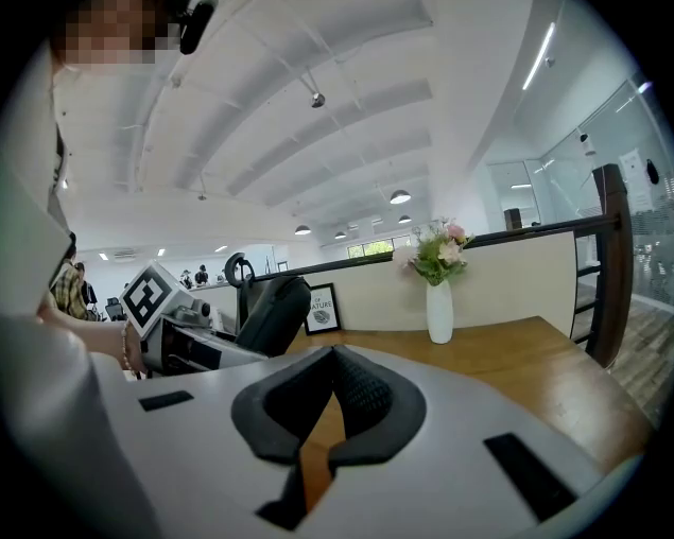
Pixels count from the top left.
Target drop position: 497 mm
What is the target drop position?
497 mm
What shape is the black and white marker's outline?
Square
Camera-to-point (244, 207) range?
Its depth is about 4495 mm.
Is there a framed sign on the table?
Yes, a black-framed sign is standing on the table.
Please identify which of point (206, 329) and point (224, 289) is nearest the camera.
Point (206, 329) is closest.
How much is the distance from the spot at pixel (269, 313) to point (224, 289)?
Roughly 1219 mm.
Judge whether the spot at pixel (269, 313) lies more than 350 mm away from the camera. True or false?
false
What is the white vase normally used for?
It is used for holding and displaying flowers.
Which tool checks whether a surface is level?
A spirit level
